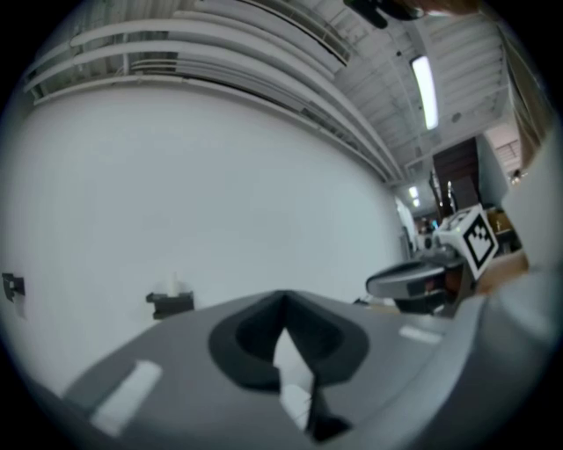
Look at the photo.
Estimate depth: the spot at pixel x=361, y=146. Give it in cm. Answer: 175.4 cm
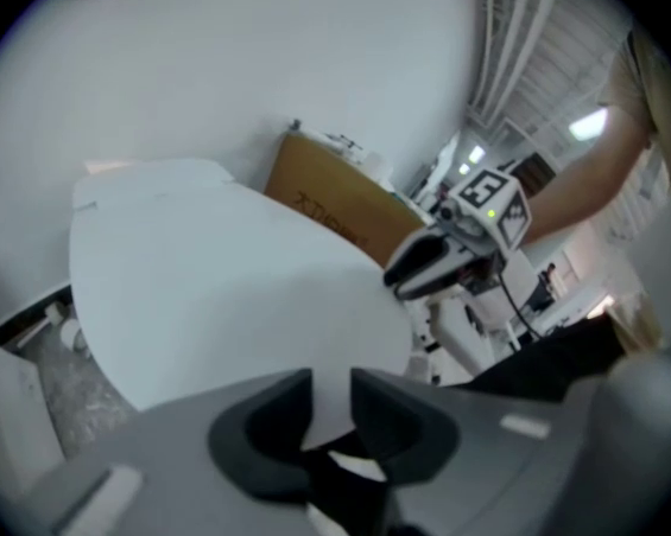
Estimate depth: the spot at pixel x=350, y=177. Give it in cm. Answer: 62.1 cm
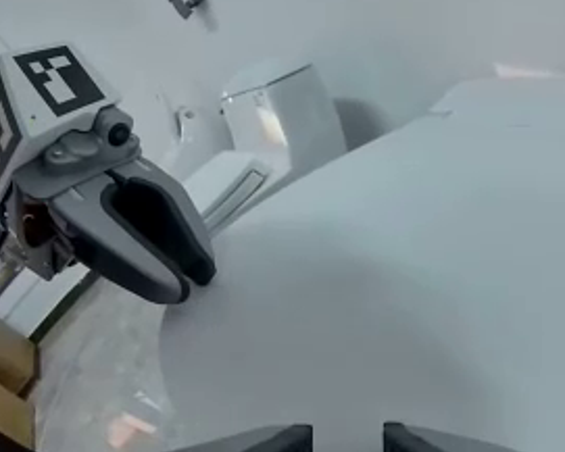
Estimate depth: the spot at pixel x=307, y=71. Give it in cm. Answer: 85.7 cm
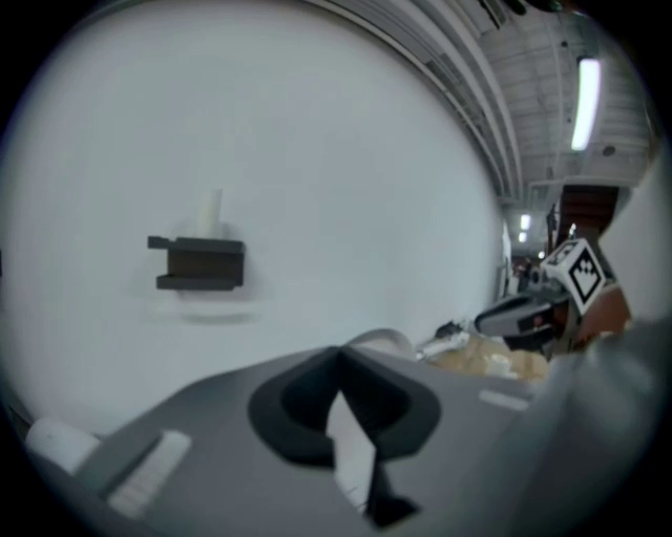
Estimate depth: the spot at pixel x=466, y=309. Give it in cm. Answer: 123.2 cm
